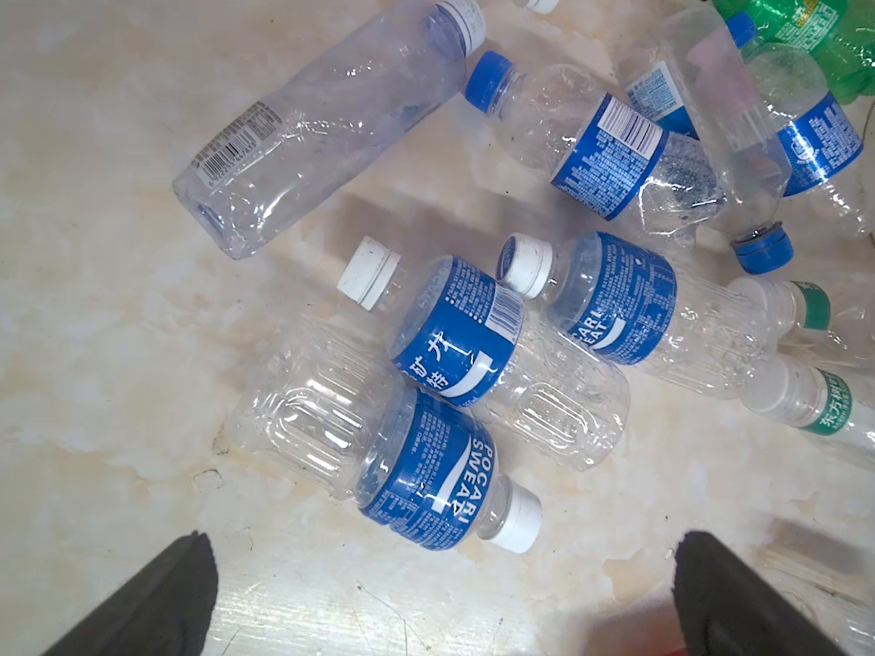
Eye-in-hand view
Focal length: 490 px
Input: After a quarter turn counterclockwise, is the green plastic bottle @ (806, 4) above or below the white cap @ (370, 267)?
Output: above
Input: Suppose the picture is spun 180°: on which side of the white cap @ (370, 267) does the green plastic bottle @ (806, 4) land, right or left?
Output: left
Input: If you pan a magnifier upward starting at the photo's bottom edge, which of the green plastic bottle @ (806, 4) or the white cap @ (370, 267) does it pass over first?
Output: the white cap
